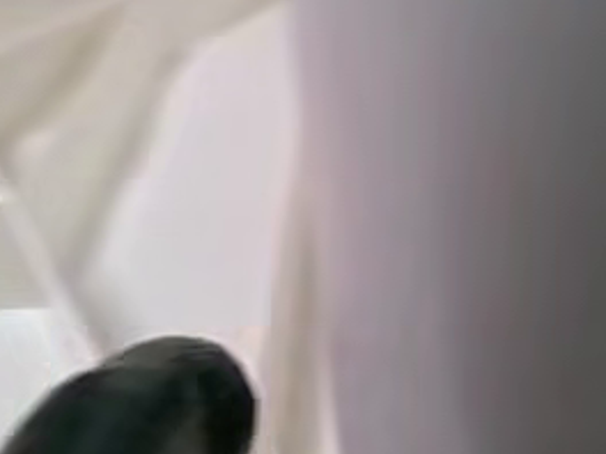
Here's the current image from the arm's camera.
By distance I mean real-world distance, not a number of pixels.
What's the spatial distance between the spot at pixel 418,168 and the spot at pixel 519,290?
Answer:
0.9 cm.
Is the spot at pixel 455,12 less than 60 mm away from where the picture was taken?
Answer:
Yes.
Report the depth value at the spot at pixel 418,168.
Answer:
5.2 cm.
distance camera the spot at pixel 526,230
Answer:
4.9 cm.
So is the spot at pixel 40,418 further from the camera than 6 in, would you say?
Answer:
No.
